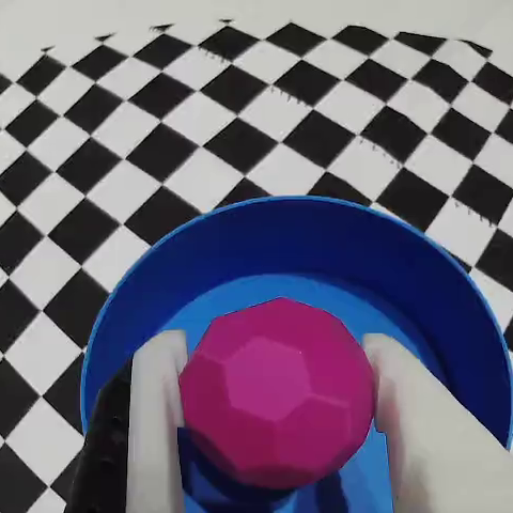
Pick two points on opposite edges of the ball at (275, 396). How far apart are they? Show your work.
Physical span ≈ 3.7 cm
Edge pixels: (186, 425), (370, 366)
Span in pixels = sqrt((370 - 186)^2 + (425 - 366)^2) = 193 px
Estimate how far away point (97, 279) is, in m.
0.18
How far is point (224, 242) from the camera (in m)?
0.16
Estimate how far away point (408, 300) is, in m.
0.17
